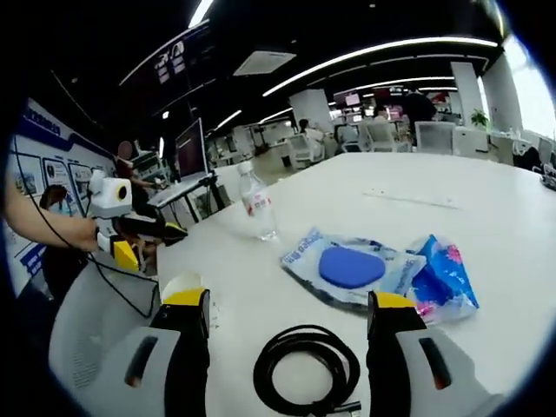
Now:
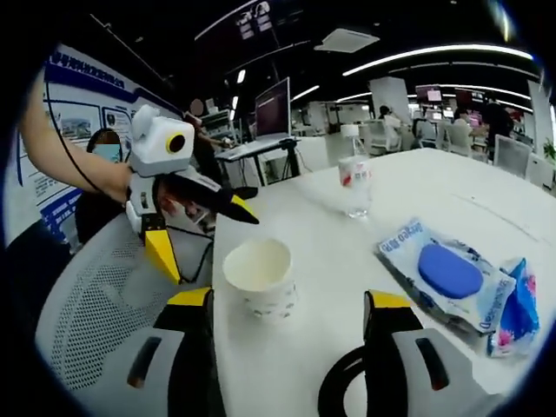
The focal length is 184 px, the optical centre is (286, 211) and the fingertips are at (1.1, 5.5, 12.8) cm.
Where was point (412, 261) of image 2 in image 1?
[312, 267]
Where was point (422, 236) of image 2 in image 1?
[322, 243]
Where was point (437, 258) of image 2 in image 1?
[337, 258]
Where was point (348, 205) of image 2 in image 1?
[258, 230]
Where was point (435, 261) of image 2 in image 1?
[335, 261]
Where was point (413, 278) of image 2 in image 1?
[311, 280]
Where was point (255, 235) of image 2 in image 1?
[186, 271]
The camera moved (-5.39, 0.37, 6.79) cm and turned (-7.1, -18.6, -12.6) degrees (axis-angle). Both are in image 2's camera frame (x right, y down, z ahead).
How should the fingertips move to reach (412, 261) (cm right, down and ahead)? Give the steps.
Same point in image 1: (312, 267)
Lens distortion: too large to triangulate
Estimated depth ≈ 19.7 cm
Right of the camera ≈ 16.8 cm
Down from the camera ≈ 6.7 cm
Offset = (right, down, depth) − fingertips = (16.8, 6.7, 19.7) − (1.1, 5.5, 12.8) = (15.7, 1.2, 6.9) cm
Would the fingertips close on that exact spot? no
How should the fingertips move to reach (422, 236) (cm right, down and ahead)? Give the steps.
Same point in image 1: (322, 243)
Lens distortion: too large to triangulate
Estimated depth ≈ 22.6 cm
Right of the camera ≈ 21.1 cm
Down from the camera ≈ 3.9 cm
Offset = (right, down, depth) − fingertips = (21.1, 3.9, 22.6) − (1.1, 5.5, 12.8) = (20.0, -1.6, 9.8) cm
Would the fingertips close on that exact spot? no
